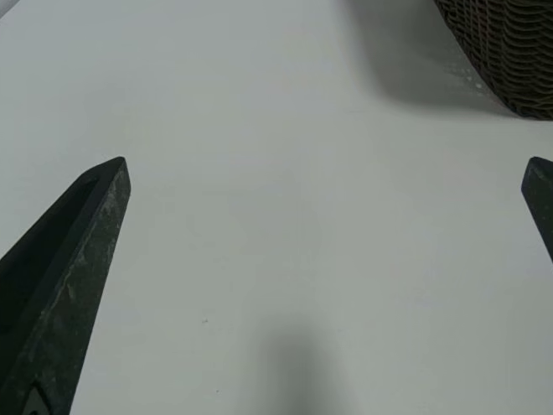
Quick one: depth of the spot at x=520, y=296? Tell me briefly. The depth is 23.5 centimetres.
I'm wondering how far the spot at x=389, y=115 is from the desk at x=248, y=132. Tell me briefly. approx 8.9 centimetres
Distance between the spot at x=520, y=296 and the spot at x=510, y=294 please
Tell me briefly. Looks like 0.4 centimetres.
Which is further off, the spot at x=181, y=152 or the spot at x=521, y=335? Tell me briefly. The spot at x=181, y=152 is the more distant one.
